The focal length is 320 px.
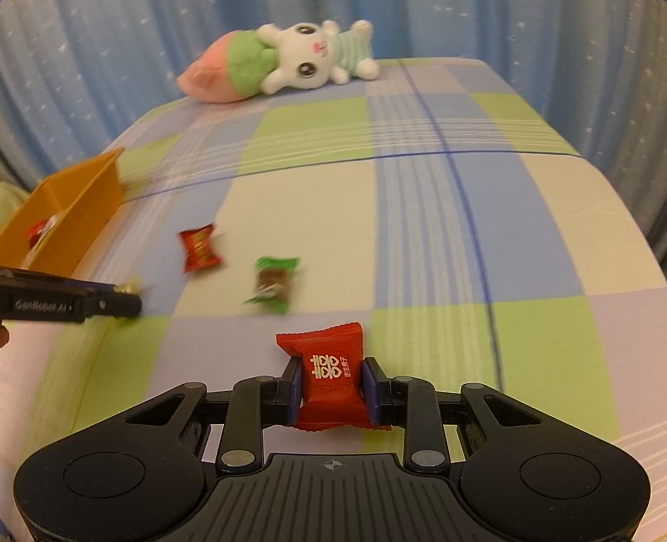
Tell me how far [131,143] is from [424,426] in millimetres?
688

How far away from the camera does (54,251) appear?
25.4 cm

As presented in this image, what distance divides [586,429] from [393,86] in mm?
487

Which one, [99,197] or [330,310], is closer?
[330,310]

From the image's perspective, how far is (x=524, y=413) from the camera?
67 mm

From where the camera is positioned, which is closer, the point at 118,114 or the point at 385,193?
the point at 385,193

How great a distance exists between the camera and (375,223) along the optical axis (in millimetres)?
247

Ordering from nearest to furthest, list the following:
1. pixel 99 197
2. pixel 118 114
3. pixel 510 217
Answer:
pixel 510 217
pixel 99 197
pixel 118 114

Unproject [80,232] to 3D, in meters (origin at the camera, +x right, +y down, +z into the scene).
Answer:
(-0.296, -0.049, 0.293)

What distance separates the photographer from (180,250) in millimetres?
272

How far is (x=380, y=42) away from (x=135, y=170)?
579 mm

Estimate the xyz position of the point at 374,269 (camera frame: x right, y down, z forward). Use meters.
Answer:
(0.028, -0.001, 0.219)

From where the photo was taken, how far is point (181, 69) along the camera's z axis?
647 millimetres

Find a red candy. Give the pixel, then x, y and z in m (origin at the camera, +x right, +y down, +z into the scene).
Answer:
(330, 377), at (-0.001, 0.045, 0.131)

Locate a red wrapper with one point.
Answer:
(199, 248)

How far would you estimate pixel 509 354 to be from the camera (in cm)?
16.1

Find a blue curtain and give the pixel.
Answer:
(95,52)

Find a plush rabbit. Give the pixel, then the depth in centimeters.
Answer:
(307, 61), 42.8 centimeters

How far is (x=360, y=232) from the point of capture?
243mm

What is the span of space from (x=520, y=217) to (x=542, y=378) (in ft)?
0.43

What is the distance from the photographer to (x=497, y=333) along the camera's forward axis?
17.1cm
